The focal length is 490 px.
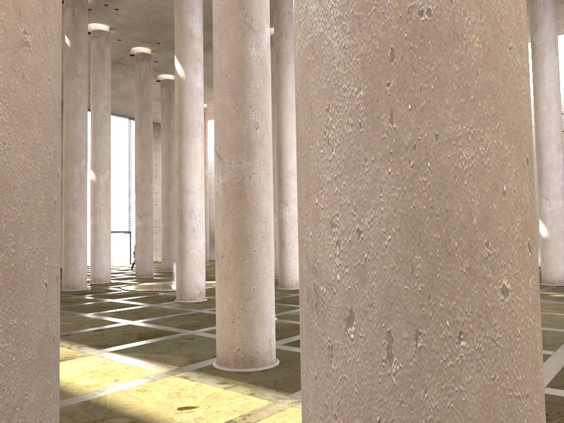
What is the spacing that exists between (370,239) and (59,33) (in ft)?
6.29

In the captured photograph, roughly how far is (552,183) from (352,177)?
652 inches

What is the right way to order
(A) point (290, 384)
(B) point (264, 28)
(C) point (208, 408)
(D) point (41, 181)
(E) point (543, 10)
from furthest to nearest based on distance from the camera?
(E) point (543, 10) → (B) point (264, 28) → (A) point (290, 384) → (C) point (208, 408) → (D) point (41, 181)

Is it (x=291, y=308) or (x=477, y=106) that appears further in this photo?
(x=291, y=308)

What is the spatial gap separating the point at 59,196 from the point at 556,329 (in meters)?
8.75

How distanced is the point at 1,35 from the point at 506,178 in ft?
6.62

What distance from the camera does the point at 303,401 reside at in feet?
5.40

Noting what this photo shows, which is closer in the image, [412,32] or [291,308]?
[412,32]

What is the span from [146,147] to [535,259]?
22117mm

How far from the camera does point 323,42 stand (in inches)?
60.0

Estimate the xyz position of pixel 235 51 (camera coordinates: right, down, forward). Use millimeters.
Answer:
(-611, -2101, 6414)

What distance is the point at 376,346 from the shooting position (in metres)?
1.37

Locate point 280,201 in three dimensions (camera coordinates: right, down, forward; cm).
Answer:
(-5, -32, 1609)

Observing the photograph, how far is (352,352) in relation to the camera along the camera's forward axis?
1.42 m

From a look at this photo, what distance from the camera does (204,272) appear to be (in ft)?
44.0

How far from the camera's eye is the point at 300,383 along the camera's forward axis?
5603 mm

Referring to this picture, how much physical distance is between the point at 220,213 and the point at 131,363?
240 centimetres

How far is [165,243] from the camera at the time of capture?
2573 centimetres

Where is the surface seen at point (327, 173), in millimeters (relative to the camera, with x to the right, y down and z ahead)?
(141, -116, 1499)

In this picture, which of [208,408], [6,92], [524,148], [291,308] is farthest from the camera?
[291,308]

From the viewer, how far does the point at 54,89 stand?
229 cm

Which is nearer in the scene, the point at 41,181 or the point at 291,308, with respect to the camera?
the point at 41,181

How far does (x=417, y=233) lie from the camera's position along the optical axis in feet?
4.42
